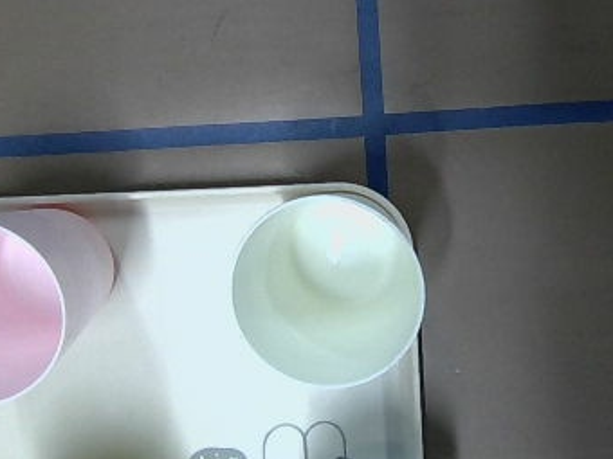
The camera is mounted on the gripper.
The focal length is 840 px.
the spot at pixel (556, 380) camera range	41 cm
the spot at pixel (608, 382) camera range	41 cm
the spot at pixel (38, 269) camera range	42 cm
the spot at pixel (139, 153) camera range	41 cm
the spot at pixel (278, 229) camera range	40 cm
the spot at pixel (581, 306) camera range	40 cm
